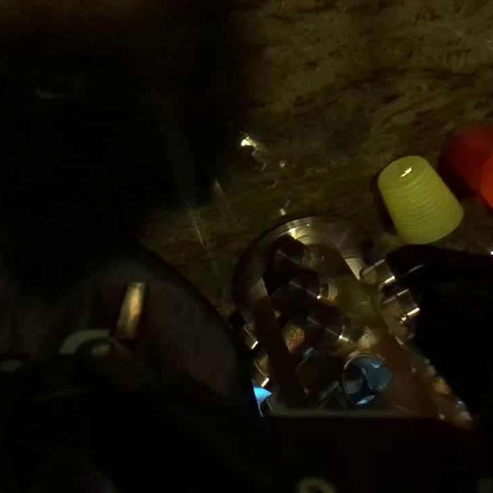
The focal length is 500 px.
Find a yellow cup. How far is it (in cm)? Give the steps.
Location: (420, 200)
Edge pixels: (393, 161), (441, 238)
Apparent size = √((441 − 393)² + (238 − 161)²) = 91 px
True size ≈ 10.5 cm
Depth = focal length × true size / apparent size = 500 × 10.5 / 91 = 57.7 cm
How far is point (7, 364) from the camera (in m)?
0.10
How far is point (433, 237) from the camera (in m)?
0.58
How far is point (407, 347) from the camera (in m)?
0.48
